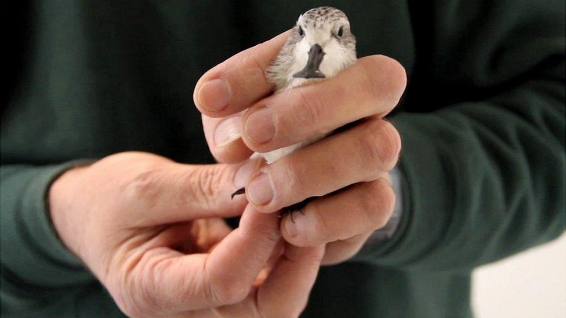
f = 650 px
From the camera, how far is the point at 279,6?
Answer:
274 mm.
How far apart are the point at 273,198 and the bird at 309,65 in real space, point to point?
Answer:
68 mm.
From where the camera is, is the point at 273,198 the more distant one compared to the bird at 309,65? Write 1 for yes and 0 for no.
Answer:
1
